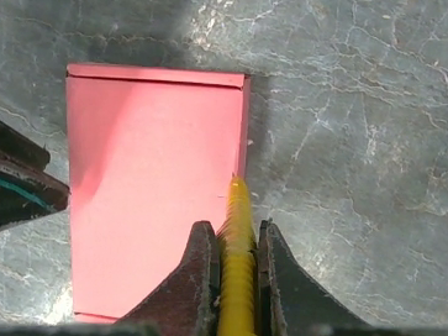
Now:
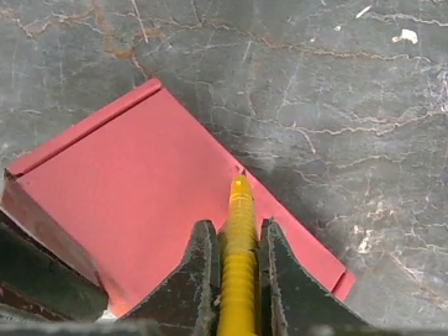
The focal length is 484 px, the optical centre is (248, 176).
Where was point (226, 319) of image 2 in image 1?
moved
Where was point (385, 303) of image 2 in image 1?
out of view
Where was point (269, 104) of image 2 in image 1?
[415, 35]
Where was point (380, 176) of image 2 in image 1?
out of view
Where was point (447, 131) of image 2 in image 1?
out of view
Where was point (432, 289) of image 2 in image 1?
out of view
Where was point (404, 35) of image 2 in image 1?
out of view
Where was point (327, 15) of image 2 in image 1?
out of view
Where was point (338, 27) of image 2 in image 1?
out of view
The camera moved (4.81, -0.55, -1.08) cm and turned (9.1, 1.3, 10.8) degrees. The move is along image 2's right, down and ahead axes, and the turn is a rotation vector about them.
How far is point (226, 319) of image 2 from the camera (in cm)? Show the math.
Same point in image 1: it moved, so can't triangulate
Estimated depth: about 9.4 cm
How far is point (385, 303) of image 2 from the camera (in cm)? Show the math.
Same point in image 1: out of view, so can't triangulate
Estimated depth: about 23.2 cm
